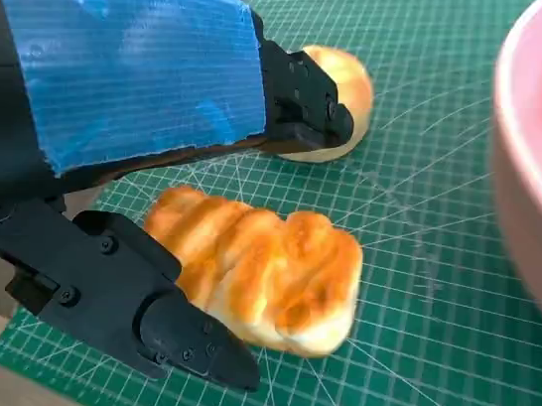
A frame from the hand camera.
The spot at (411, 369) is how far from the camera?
16.4 cm
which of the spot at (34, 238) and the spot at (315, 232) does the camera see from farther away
the spot at (315, 232)
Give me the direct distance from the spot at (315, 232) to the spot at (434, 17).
24.8 cm
